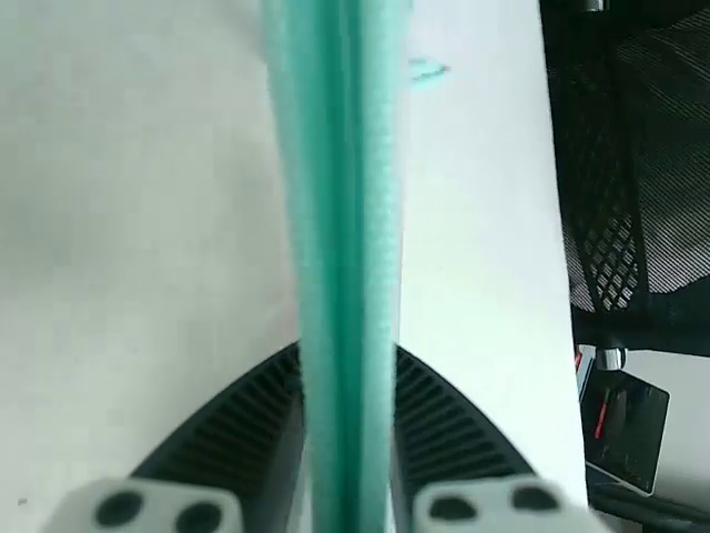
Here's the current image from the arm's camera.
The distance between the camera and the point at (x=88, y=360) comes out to 13.8 centimetres.
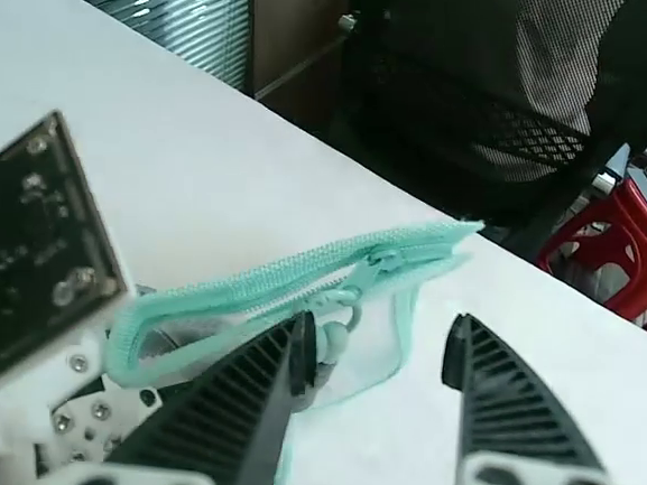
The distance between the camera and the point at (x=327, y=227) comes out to 44.1 centimetres.
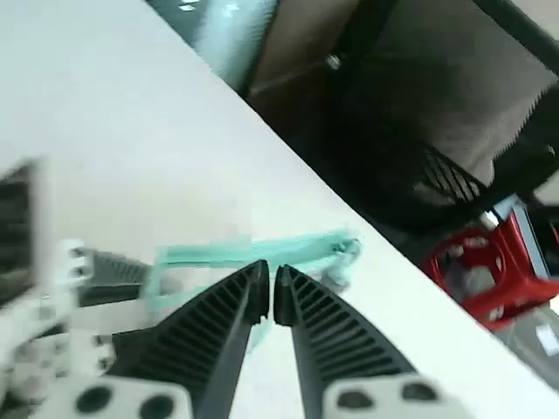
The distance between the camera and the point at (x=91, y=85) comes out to 45.5 centimetres.
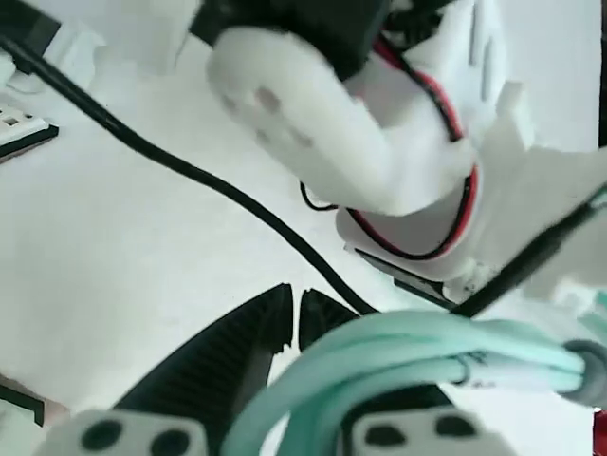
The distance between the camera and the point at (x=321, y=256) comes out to 32.7 centimetres.
